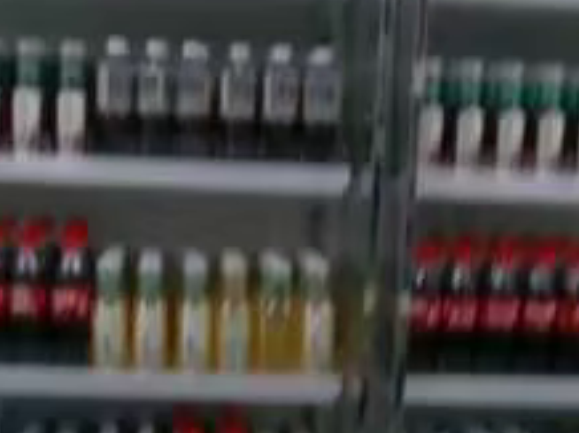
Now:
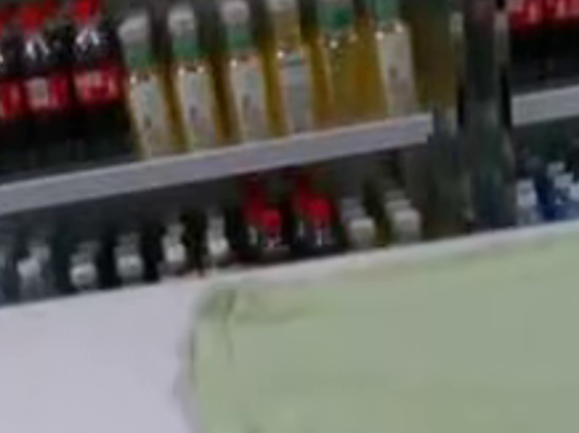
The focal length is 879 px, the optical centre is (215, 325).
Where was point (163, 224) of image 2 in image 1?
[100, 425]
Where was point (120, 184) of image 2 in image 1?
[72, 388]
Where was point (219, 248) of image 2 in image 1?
out of view
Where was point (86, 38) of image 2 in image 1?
[69, 262]
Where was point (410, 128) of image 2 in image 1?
[321, 388]
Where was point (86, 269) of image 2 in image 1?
out of view
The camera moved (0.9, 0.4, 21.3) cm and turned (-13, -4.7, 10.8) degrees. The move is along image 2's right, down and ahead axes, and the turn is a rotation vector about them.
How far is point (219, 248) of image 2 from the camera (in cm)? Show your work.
Same point in image 1: out of view, so can't triangulate
Depth ≈ 135.4 cm
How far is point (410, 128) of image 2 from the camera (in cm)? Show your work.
Same point in image 1: (321, 388)
Lens distortion: small
Corrected for the turn = (321, 388) rotated by (13, 4.7, -10.8) degrees = (388, 159)
Shift in y = 159 - 128 = 31 px
Pixels from centre = 159 - 325 = -166 px
Depth = (focal length × move down - pixels from centre × move ahead) / shift = (879 × 0.4 - (-166) × 21.3) / 31 = (351.6 - (-3535.8)) / 31 = 3887.4 / 31 = 125.4 cm
